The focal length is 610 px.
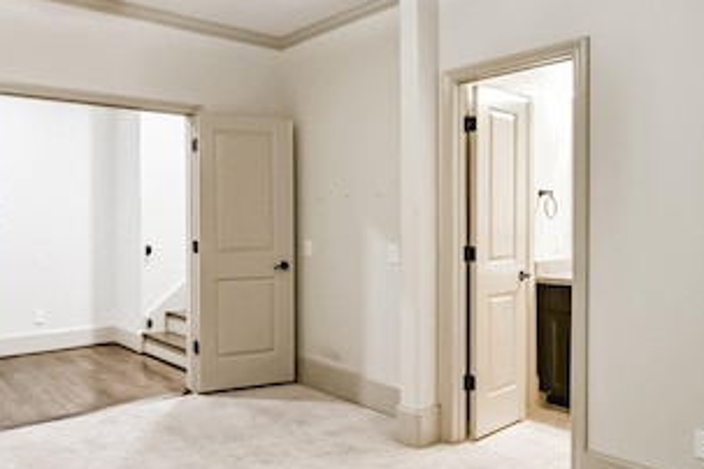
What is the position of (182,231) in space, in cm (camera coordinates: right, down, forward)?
(-167, -3, 570)

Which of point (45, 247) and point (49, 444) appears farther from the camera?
point (45, 247)

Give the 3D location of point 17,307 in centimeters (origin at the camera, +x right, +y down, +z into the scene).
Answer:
(-308, 69, 507)

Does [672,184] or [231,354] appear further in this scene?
[231,354]

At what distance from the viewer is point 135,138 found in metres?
5.46

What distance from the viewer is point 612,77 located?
3002mm

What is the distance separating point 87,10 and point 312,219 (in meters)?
2.15

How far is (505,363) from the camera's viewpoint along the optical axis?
13.1 feet

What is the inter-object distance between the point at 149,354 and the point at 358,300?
2.23 metres

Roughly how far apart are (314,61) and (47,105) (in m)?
2.63

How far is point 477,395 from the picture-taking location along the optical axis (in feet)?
12.2

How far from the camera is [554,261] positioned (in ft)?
15.7

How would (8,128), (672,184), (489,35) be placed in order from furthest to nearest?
(8,128), (489,35), (672,184)

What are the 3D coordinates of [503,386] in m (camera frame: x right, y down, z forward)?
(0.82, 0.89, 3.97)

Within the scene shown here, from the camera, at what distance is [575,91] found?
3.10 m

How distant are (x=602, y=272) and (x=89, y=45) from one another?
3.08 m

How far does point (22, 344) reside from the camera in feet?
16.7

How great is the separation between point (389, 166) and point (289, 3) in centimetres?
125

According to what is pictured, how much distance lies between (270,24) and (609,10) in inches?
87.1

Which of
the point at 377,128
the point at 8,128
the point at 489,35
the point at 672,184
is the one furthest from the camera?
the point at 8,128

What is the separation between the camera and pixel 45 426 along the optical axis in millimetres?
3356

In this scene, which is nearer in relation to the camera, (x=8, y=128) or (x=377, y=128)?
(x=377, y=128)

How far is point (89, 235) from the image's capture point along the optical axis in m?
5.60
